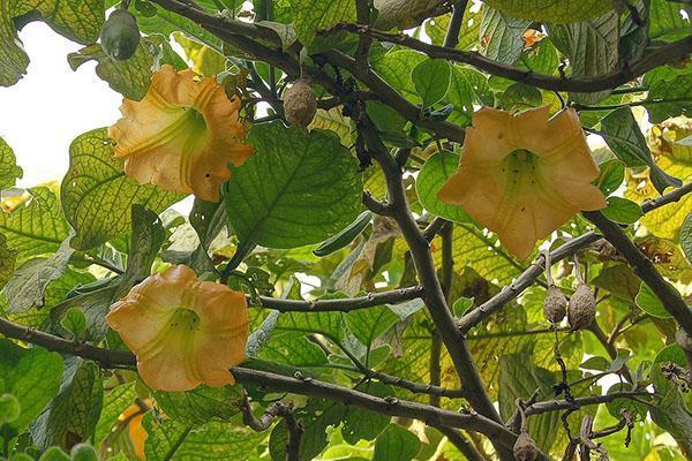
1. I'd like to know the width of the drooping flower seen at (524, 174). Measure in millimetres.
154mm
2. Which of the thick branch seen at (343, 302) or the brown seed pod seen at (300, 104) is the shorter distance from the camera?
The brown seed pod
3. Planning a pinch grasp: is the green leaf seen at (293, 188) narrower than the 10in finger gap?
Yes
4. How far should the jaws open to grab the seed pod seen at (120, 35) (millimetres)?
34mm
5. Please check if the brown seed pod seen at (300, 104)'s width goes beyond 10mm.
Yes
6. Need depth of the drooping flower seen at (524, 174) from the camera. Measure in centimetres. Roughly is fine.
146cm
